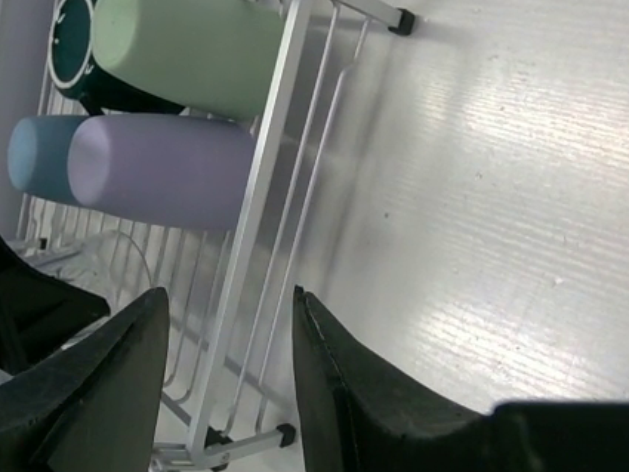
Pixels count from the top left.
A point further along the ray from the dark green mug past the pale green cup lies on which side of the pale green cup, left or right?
Right
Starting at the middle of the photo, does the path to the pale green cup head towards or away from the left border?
Towards
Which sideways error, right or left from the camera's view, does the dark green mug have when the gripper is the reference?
Left
